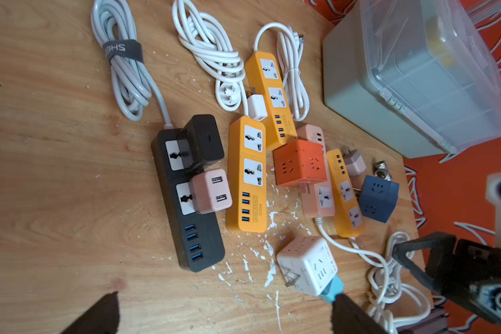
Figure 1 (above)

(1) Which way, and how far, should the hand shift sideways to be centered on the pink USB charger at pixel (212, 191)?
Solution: 9 mm to the left
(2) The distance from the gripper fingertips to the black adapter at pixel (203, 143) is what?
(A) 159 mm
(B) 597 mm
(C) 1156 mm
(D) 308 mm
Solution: A
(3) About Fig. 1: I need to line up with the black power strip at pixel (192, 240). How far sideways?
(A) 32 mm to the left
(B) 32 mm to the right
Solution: A
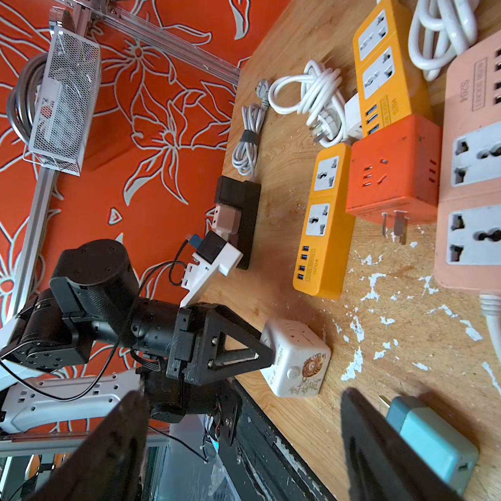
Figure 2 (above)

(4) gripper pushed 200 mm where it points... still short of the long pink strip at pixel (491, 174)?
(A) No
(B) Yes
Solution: A
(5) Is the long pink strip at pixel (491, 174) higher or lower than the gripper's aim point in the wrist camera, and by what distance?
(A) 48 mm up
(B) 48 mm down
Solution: A
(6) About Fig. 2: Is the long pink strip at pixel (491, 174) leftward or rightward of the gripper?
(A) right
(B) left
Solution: A
